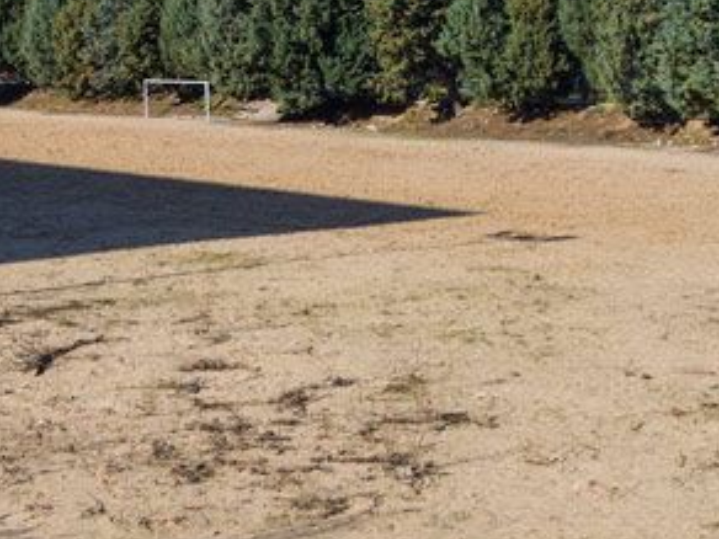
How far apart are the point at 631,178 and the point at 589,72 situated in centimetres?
751

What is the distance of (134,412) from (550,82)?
851 inches

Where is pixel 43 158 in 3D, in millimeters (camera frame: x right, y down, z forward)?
(-4986, -1746, 23475)

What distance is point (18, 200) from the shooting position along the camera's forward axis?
1732 cm

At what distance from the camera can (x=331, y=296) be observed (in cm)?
1076

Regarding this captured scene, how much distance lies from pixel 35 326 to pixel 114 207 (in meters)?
6.98

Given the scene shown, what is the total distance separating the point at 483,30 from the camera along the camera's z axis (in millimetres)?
28550

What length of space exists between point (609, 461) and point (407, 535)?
1.37 meters

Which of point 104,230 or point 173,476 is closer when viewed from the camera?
point 173,476

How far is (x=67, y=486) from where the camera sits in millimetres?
6174

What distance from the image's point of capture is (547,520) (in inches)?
229

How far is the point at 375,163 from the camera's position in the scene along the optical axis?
22.5 metres

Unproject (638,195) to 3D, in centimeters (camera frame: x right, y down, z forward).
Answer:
(330, -87, 1784)

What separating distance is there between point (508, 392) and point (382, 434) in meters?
1.08

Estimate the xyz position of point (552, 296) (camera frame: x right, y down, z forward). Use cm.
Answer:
(138, 19, 1081)

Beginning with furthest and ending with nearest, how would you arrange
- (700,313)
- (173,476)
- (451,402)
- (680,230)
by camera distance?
(680,230) > (700,313) > (451,402) > (173,476)

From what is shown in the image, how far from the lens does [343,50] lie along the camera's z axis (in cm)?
3123

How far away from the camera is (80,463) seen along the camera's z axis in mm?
6502

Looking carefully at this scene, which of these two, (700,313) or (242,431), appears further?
(700,313)

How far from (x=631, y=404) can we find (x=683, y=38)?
17.8m

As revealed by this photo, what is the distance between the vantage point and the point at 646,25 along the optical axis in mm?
25772

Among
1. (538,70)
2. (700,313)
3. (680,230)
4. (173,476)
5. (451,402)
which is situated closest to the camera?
(173,476)

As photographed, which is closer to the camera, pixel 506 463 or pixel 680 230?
pixel 506 463
